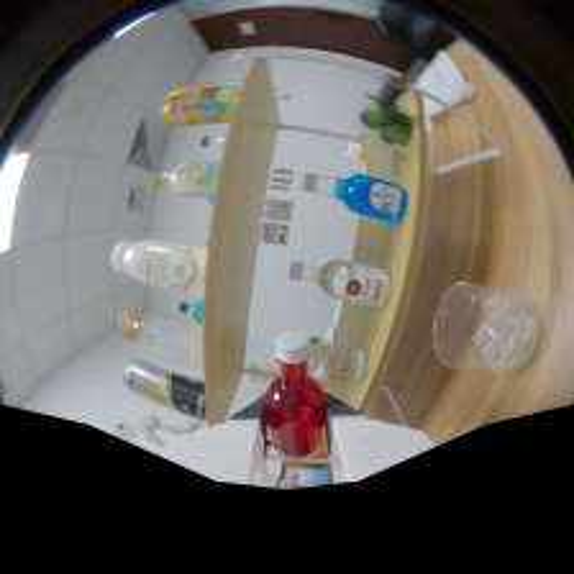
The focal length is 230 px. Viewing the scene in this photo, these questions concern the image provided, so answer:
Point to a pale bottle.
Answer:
[160, 262]

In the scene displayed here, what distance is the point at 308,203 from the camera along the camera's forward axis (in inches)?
74.81

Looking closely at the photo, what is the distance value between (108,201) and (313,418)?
6.771 feet

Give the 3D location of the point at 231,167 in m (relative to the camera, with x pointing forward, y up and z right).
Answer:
(0.163, 0.100, -0.046)

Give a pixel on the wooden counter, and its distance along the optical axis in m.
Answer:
(449, 231), 0.300 m

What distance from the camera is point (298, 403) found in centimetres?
10.4

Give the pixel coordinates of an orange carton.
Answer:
[198,103]

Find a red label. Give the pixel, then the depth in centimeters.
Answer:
(352, 283), 19.6 centimeters

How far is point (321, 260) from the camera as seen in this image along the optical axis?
6.594 feet

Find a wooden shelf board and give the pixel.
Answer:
(237,244)

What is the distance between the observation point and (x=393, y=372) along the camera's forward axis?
425 millimetres

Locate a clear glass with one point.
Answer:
(485,326)

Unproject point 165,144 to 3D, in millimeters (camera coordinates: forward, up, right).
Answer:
(1765, 1560, -1319)

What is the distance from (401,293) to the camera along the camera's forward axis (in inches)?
7.09

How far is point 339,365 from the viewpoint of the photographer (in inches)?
8.56

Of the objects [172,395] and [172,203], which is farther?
[172,203]

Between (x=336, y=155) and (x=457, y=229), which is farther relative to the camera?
(x=336, y=155)

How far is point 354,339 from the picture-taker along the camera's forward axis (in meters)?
0.281

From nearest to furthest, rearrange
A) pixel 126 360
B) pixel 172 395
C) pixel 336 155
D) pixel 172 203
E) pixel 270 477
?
1. pixel 172 395
2. pixel 270 477
3. pixel 126 360
4. pixel 336 155
5. pixel 172 203

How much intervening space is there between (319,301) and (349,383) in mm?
1853

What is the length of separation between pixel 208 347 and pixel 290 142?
211.7 centimetres

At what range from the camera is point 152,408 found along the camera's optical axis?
1.010 m

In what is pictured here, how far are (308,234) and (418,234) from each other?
185.0 cm
